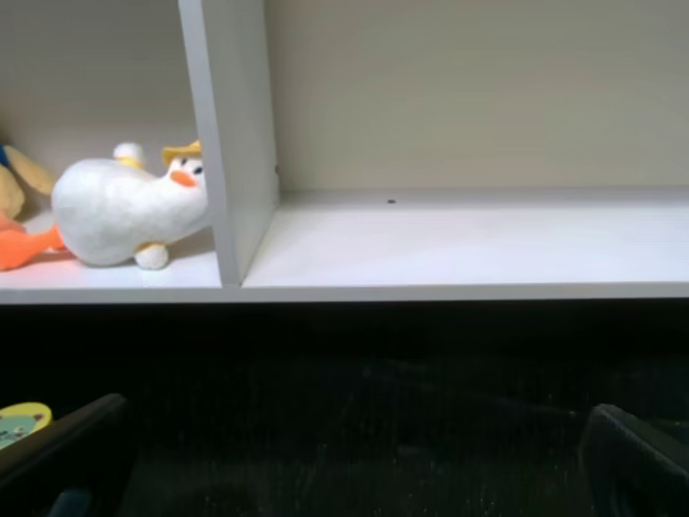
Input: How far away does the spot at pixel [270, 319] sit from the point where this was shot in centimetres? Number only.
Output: 41.8
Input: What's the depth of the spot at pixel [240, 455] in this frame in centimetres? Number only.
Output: 29.8
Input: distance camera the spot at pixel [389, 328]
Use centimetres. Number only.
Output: 40.2
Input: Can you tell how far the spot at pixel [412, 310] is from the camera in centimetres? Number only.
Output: 41.6
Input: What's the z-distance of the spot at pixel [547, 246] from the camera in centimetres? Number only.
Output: 37.1
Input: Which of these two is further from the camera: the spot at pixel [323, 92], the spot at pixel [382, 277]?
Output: spot at pixel [323, 92]
